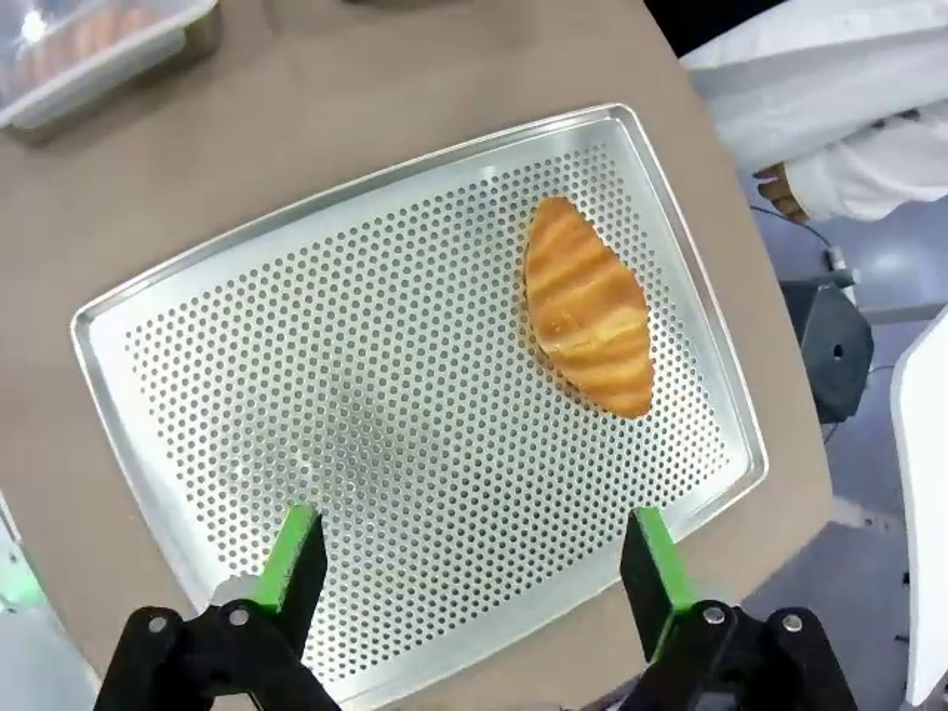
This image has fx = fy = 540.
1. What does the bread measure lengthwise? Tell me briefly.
About 0.120 m, I think.
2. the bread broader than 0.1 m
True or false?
False.
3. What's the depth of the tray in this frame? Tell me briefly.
Close to 0.305 m.
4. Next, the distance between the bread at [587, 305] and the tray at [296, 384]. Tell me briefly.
Roughly 0.175 m in a straight line.
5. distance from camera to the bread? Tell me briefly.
Estimated at 0.301 m.
